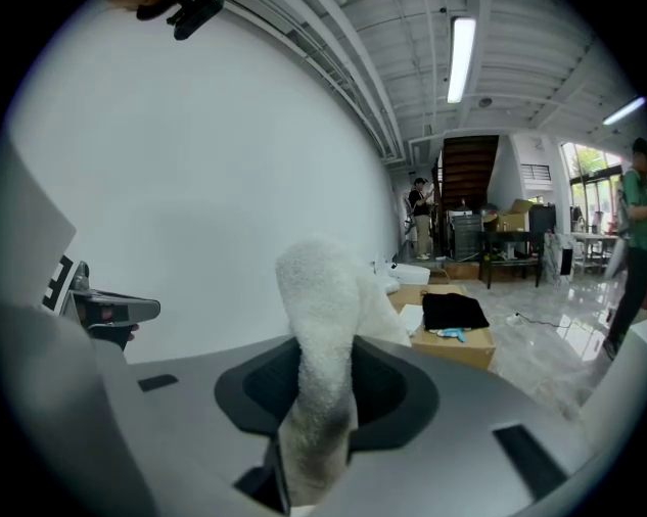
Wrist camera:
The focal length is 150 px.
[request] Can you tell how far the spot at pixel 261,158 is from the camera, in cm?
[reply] About 59.5cm.
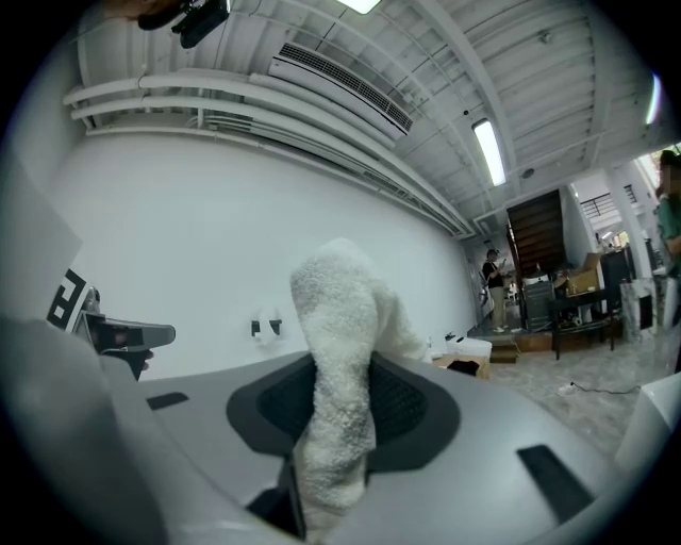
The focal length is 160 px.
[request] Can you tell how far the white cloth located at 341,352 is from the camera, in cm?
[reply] About 9.1cm.
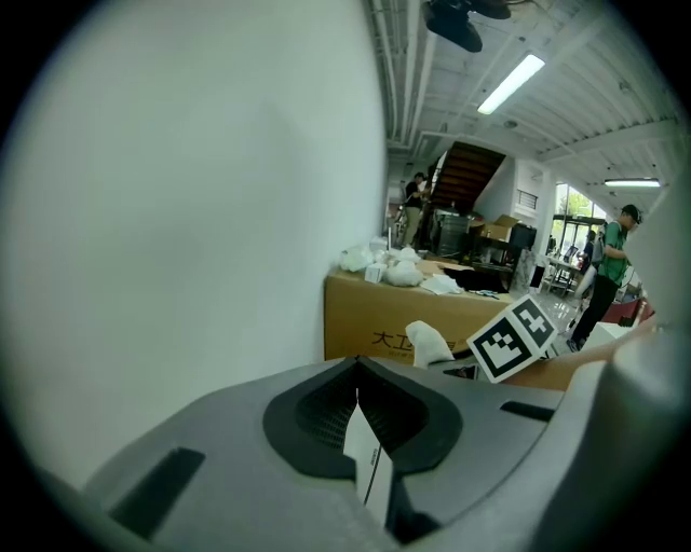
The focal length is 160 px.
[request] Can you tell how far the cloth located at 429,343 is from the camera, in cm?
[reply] About 25.9cm.
